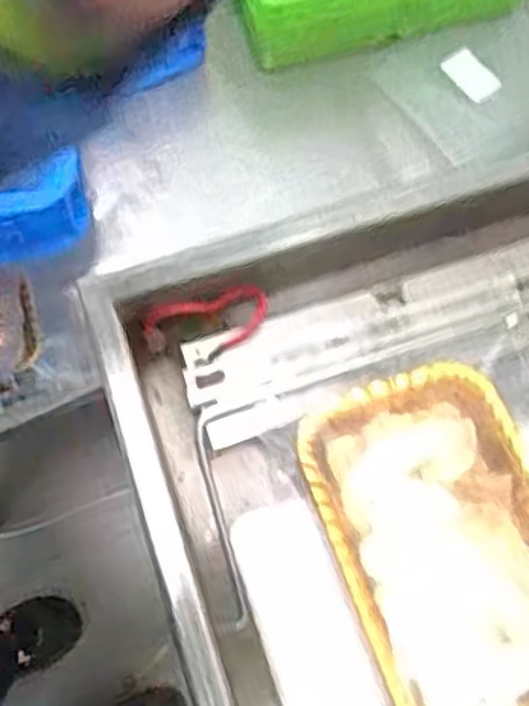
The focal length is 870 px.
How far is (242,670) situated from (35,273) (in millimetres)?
441

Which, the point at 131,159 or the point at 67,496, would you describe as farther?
the point at 67,496

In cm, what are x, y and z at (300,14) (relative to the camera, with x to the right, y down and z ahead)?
(3.5, -32.9, 82.3)

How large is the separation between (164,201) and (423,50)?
1.087ft

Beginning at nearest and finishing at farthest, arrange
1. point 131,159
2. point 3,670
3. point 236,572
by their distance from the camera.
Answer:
1. point 236,572
2. point 131,159
3. point 3,670

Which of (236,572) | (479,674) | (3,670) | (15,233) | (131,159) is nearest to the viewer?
(479,674)

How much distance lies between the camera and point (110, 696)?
117.5 centimetres

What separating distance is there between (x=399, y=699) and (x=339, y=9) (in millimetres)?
640

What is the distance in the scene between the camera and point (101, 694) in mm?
1175

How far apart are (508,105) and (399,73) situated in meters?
0.125

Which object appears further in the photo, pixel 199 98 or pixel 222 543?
pixel 199 98

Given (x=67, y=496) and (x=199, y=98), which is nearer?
(x=199, y=98)

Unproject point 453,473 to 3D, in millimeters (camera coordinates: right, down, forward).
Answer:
(104, 66, 489)

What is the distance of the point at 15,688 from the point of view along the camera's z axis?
115.5 centimetres

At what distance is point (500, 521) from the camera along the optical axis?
48.8 cm

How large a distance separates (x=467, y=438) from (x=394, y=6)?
1.799 ft

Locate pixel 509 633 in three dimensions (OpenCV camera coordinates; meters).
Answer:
(0.127, 0.144, 0.465)

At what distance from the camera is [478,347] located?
526 millimetres

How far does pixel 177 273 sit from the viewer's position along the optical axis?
1.641 ft

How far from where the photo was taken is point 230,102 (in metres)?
0.916

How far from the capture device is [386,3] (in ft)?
2.801

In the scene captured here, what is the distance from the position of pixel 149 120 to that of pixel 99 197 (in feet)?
0.315

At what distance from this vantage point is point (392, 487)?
0.490 meters
